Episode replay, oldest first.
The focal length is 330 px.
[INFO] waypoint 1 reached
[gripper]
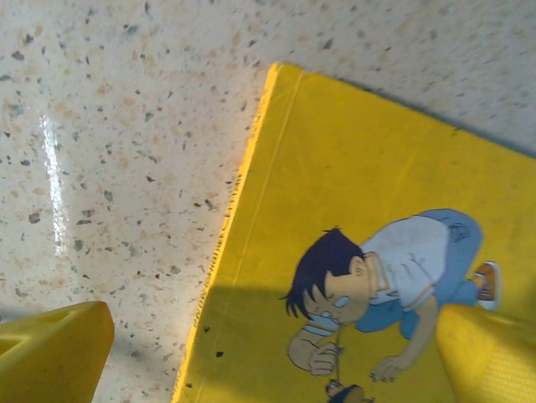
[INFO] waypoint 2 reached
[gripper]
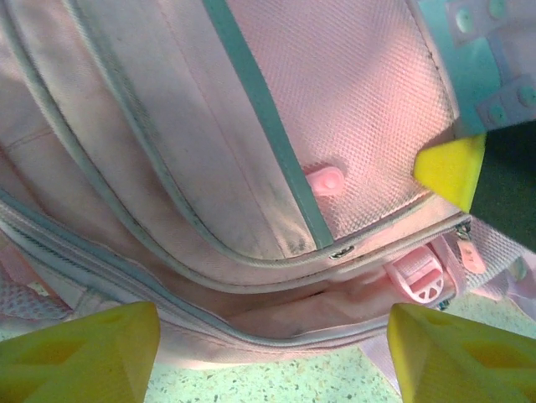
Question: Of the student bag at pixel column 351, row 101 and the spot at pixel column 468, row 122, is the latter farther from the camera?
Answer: yep

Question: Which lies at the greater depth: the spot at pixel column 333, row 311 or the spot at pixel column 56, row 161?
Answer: That would be the spot at pixel column 333, row 311.

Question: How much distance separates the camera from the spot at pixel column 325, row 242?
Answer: 15.9cm from the camera.

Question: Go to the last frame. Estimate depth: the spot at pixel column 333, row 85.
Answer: I'd say 15.6cm.

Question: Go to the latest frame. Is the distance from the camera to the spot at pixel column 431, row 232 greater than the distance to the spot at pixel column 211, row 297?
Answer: yep

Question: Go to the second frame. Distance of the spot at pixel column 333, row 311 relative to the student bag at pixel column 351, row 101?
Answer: Roughly 11.2cm.

